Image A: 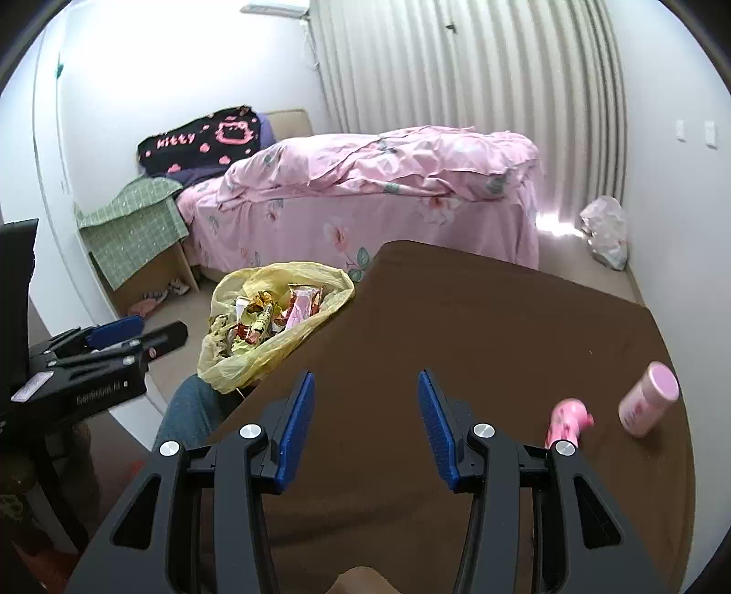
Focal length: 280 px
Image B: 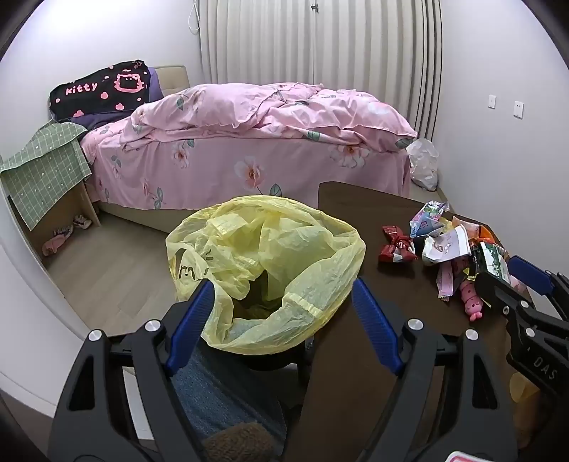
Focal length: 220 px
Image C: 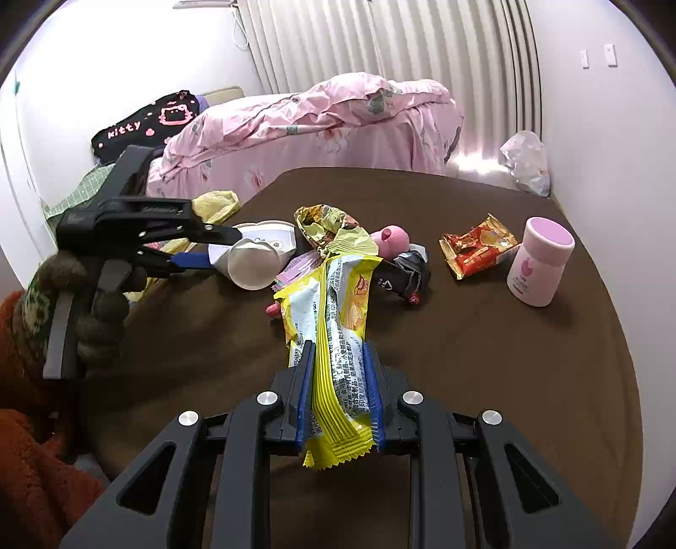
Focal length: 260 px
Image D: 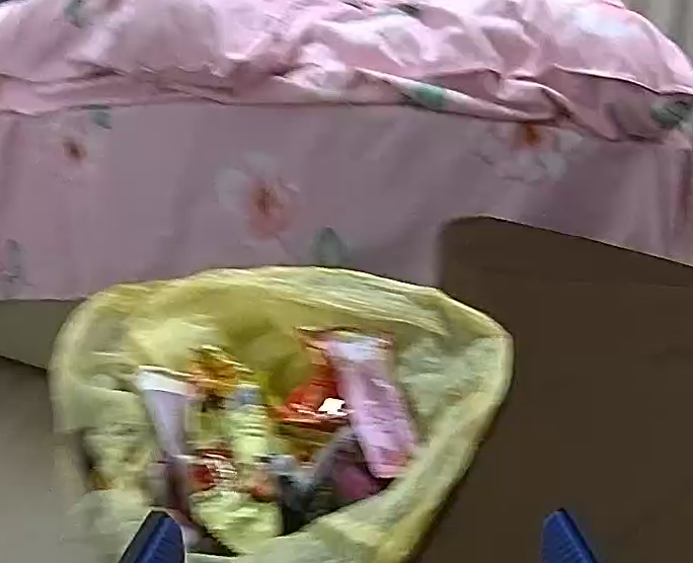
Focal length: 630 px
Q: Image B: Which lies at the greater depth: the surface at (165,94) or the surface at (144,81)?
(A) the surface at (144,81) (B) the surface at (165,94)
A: B
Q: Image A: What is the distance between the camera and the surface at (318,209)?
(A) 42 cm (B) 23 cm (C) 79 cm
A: C
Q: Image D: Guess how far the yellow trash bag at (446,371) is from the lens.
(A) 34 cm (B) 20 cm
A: A
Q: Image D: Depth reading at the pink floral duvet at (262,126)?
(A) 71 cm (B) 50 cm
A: A
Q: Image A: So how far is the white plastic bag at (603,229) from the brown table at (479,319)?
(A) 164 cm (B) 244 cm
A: A
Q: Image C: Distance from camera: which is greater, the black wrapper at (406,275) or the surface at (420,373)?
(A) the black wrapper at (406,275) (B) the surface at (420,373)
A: A
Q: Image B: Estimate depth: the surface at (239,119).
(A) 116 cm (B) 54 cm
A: B
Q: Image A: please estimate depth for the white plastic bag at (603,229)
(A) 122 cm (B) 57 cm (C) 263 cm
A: A
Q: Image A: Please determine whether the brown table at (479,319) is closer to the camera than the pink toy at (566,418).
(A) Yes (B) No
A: B
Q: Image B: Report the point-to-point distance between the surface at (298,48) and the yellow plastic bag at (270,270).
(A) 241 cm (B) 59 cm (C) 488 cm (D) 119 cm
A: A
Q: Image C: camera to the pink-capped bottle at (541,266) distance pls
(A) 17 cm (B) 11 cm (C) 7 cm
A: A
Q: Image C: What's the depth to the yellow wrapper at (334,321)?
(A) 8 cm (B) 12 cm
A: B
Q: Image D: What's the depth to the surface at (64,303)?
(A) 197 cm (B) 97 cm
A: B
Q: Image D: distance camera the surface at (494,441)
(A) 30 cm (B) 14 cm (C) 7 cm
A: A
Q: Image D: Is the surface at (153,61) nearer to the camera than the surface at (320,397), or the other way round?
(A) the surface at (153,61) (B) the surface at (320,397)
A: B
